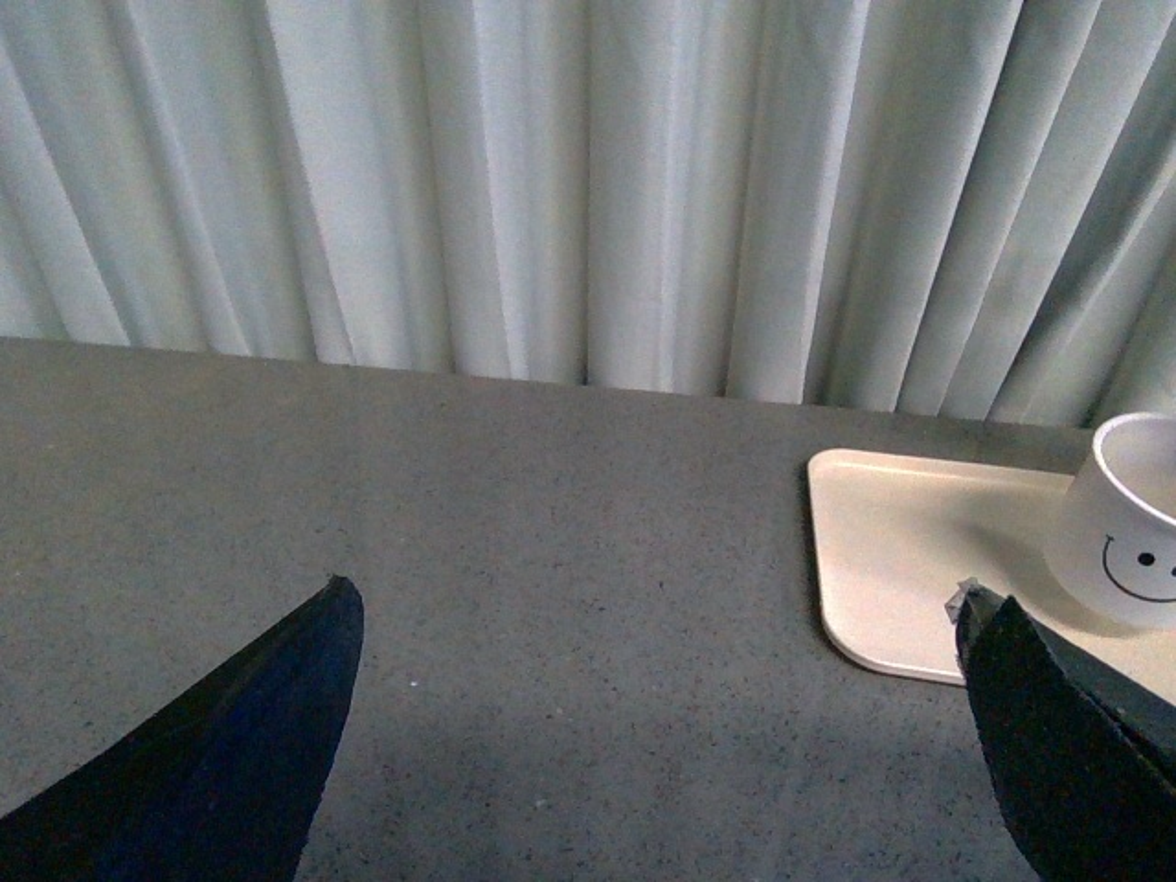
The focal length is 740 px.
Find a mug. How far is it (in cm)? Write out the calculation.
Position in the image: (1112, 531)
Edges: (1109, 421), (1109, 616)
Apparent size = 616 - 421 = 195 px
Actual size: about 11.0 cm
Distance from the camera = focal length * actual size / apparent size = 740 * 11.0 / 195 = 41.7 cm
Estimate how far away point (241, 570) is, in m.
0.46
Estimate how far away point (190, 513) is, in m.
0.51
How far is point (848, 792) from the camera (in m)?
0.34
